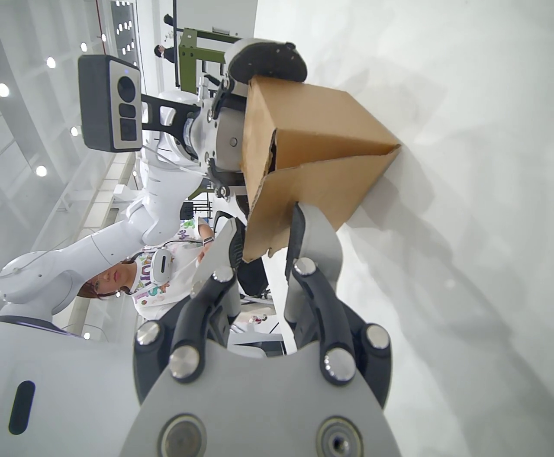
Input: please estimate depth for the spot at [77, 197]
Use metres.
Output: 4.57 meters
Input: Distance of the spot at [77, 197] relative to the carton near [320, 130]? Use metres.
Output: 6.43 meters
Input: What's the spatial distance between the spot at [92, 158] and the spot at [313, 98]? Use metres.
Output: 6.80 meters
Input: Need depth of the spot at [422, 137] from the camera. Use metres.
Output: 0.11 meters
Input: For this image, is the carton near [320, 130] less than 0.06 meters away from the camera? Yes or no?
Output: No
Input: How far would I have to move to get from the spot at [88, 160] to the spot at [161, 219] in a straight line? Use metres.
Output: 6.25 meters
